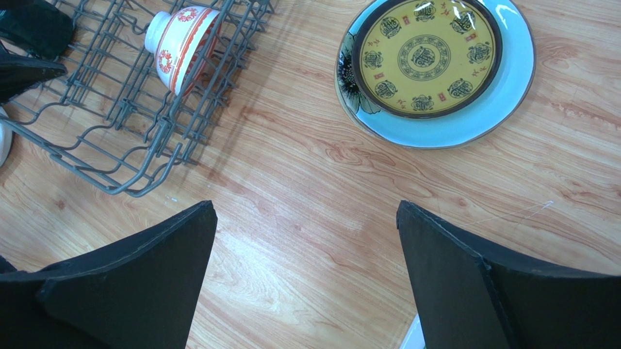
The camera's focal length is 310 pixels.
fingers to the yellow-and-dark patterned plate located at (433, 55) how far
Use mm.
280 mm
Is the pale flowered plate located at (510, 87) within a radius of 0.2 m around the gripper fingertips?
No
